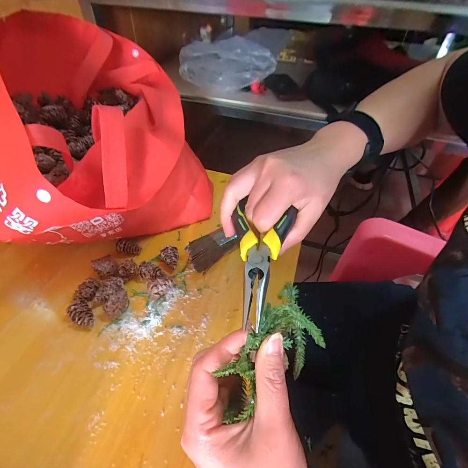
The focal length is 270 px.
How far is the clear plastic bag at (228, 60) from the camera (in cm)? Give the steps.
Endpoints: (179, 71), (276, 59)
True size ~ 23.4 cm
Size in pixels = sqrt((276 - 179)**2 + (71 - 59)**2) = 98 px
Depth = focal length * true size / size in pixels = 270 * 23.4 / 98 = 64.5 cm
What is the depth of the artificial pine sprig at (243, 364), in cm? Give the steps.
Endpoints: (313, 321), (223, 423)
True size ~ 9.1 cm
Size in pixels = sqrt((313 - 223)**2 + (423 - 321)**2) = 136 px
Depth = focal length * true size / size in pixels = 270 * 9.1 / 136 = 18.1 cm
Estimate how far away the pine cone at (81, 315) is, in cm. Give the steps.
Endpoints: (81, 299), (81, 327)
True size ~ 3.2 cm
Size in pixels = 327 - 299 = 28 px
Depth = focal length * true size / size in pixels = 270 * 3.2 / 28 = 30.9 cm
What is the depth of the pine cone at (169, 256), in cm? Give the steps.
Endpoints: (172, 246), (172, 270)
True size ~ 3.3 cm
Size in pixels = 270 - 246 = 24 px
Depth = focal length * true size / size in pixels = 270 * 3.3 / 24 = 37.1 cm
